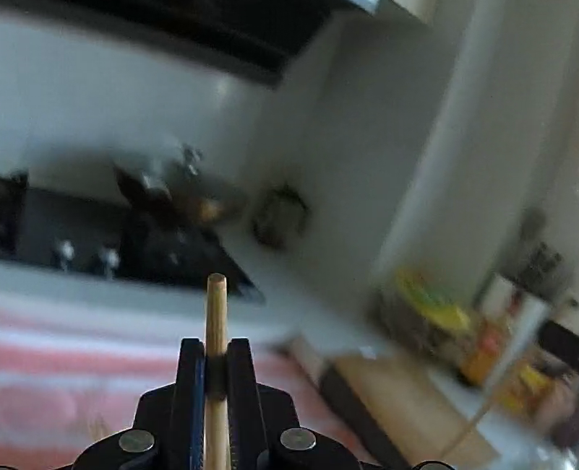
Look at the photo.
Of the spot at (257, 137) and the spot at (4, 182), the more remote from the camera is the spot at (257, 137).
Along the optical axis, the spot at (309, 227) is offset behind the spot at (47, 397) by 78.1 cm.
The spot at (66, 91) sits 98.2 cm from the camera.
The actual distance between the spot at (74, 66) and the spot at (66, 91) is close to 6.9 cm.
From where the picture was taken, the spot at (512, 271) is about 98.1 cm away.
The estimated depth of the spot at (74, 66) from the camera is 97.0 cm.
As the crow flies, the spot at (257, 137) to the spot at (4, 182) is 73.7 cm.
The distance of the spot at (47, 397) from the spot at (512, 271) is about 98.8 cm.
